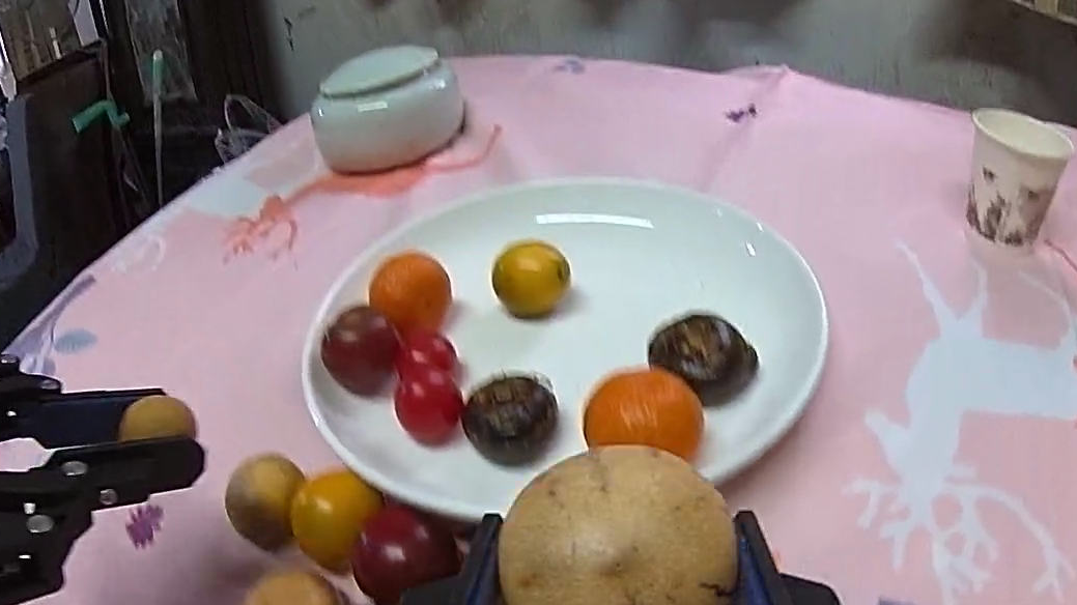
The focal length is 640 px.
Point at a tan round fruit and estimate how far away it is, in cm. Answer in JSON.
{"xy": [617, 546], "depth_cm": 9.4}
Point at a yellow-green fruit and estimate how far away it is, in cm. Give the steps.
Location: (530, 275)
Endpoints: (491, 279), (570, 279)
Size in pixels = 570 − 491 = 79 px
Real size ≈ 4.1 cm
Depth = focal length × real size ÷ size in pixels = 640 × 4.1 ÷ 79 = 33.2 cm
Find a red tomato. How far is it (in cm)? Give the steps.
Location: (426, 397)
Endpoints: (414, 373), (444, 440)
Size in pixels = √((444 − 414)² + (440 − 373)²) = 73 px
Real size ≈ 3.2 cm
Depth = focal length × real size ÷ size in pixels = 640 × 3.2 ÷ 73 = 28.1 cm
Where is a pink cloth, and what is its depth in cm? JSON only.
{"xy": [1037, 462], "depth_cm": 24.8}
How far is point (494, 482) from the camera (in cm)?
25.7
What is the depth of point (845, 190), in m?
0.42
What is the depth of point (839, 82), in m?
0.95
